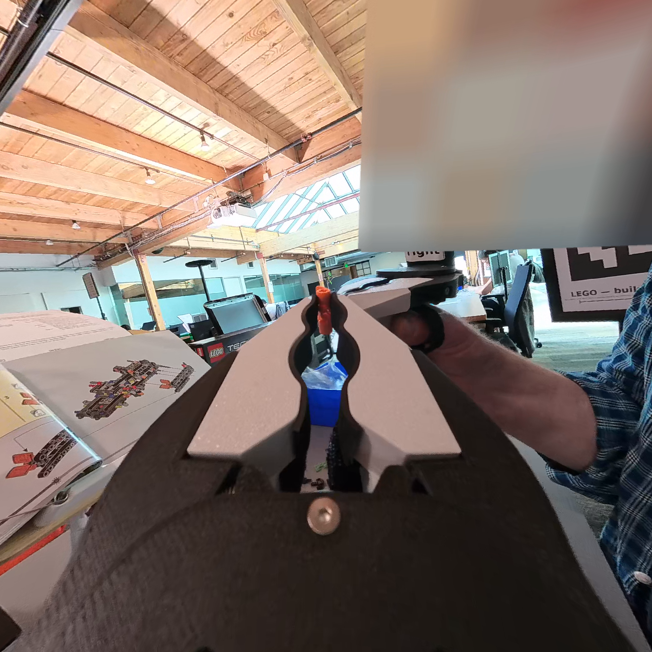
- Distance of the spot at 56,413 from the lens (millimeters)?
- 324 millimeters
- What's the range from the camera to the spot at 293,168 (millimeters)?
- 4452 millimeters
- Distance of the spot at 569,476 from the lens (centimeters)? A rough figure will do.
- 26 centimeters
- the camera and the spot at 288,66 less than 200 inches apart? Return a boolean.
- True
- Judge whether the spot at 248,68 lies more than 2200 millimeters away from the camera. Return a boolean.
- True
